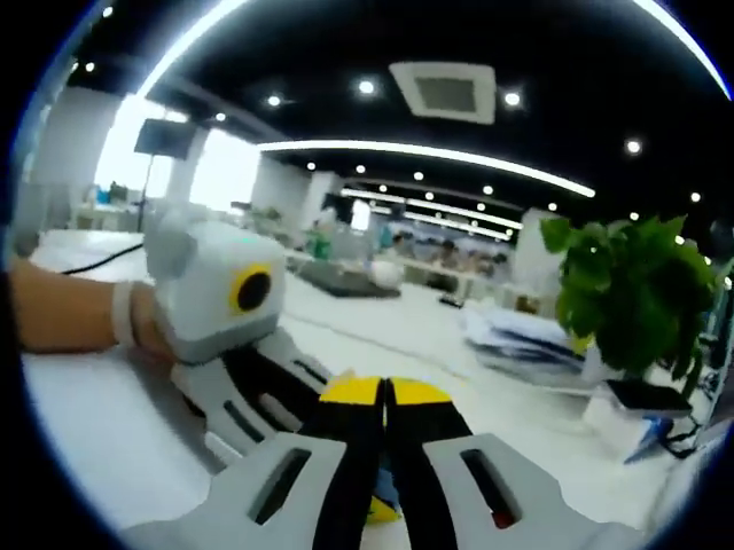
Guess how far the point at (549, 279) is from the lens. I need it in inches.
155.4 inches
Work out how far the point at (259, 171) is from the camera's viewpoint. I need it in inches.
179.4 inches
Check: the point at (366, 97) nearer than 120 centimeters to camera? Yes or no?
no
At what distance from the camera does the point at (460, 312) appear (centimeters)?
67.9 centimeters
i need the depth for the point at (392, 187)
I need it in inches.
209.5 inches
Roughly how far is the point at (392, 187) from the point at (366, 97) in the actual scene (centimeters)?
272.9 centimeters
